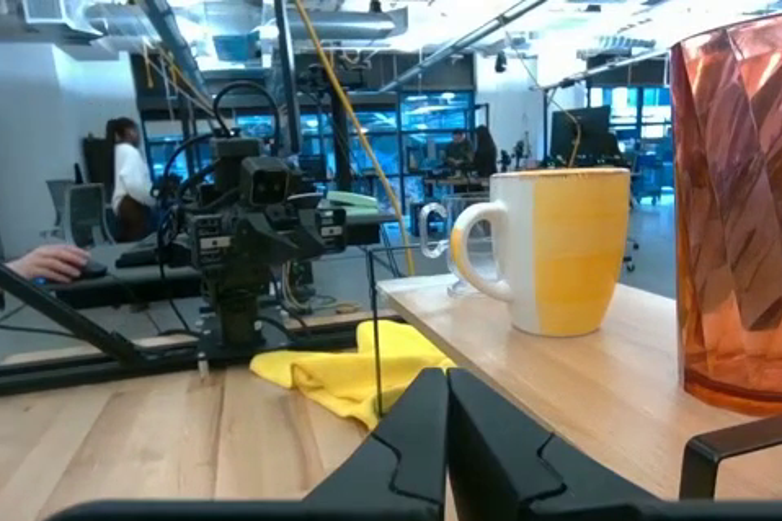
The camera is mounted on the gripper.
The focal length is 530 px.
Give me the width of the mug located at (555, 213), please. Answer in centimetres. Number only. 10.3
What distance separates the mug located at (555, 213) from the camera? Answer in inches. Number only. 11.9
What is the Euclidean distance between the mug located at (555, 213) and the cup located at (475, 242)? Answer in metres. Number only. 0.064
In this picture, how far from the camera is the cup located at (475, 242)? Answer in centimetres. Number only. 35.3
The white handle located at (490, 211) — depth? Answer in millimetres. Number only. 325
